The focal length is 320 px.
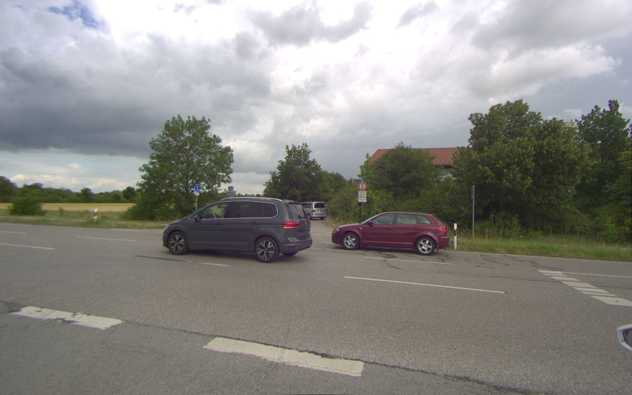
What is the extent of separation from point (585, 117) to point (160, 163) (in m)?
33.2

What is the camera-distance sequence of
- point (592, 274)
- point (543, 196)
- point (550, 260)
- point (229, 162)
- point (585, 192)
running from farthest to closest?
point (229, 162), point (585, 192), point (543, 196), point (550, 260), point (592, 274)

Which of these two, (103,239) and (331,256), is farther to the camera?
(103,239)

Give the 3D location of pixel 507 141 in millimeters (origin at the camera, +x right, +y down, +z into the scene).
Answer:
(10960, -3257, 18816)

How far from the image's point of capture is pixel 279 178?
138 ft

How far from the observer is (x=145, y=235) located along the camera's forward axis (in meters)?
13.5

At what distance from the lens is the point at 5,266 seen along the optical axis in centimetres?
661

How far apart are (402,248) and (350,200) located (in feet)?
55.5

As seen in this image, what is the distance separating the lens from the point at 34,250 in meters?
8.83

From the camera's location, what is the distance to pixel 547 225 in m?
22.0

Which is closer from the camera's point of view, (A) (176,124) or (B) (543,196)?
(B) (543,196)

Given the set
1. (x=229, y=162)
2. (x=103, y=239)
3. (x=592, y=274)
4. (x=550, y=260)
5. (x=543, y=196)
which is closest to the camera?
(x=592, y=274)

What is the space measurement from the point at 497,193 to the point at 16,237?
76.0ft

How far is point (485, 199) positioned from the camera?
20158 millimetres

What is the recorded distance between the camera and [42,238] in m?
11.2

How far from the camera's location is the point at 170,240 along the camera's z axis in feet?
30.5

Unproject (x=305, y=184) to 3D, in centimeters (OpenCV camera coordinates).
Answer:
(-156, -190, 4092)

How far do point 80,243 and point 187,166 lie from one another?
1626 cm

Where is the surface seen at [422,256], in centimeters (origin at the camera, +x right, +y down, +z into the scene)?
(324, 168, 1008)

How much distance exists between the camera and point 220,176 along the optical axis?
27684 mm

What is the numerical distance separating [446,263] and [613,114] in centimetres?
2424

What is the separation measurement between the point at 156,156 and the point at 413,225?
867 inches

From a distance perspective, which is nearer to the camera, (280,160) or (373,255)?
(373,255)
